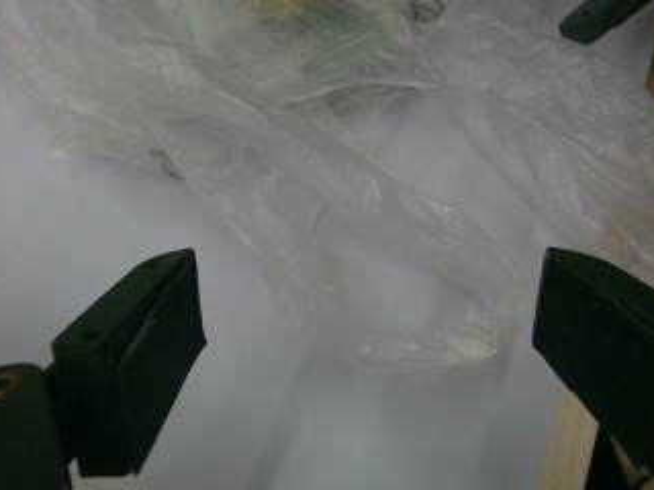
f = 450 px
Work out how far the bag at [403, 307] is from the camera's viewpoint. [centimetres] A rough figure will do. -> around 20cm
Work out how far pixel [372, 417] is from the camera's viewpoint. [centimetres] A rough figure will do. -> around 18cm
Work out how far pixel [409, 319] is from the camera's viewpoint. [centimetres] A rough figure will do. -> around 20cm
Work out how far pixel [358, 295] is from the camera's viewpoint. [centimetres] A rough figure will do. -> around 20cm
Work out how far pixel [538, 41] is from the camera's viewpoint. [centimetres] A rough figure will do. -> around 26cm
Work out how far pixel [372, 119] is from the camera's viewpoint. [centimetres] A rough figure will do. -> around 24cm
